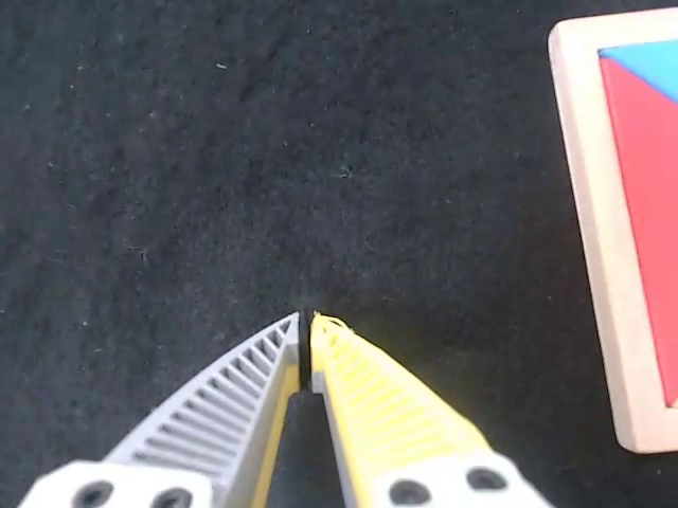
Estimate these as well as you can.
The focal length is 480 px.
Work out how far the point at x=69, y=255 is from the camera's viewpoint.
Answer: 14.2 centimeters
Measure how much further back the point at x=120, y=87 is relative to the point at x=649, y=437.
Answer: 2.2 centimeters
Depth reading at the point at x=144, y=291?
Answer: 13.9 centimeters
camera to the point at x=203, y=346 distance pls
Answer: 13.7 centimeters
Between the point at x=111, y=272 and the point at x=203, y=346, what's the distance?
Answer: 3.5 centimeters
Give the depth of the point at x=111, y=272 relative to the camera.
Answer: 14.0 centimeters
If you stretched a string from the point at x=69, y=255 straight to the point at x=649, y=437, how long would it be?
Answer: 16.7 centimeters
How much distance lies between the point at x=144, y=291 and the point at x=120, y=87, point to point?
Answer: 6.2 centimeters
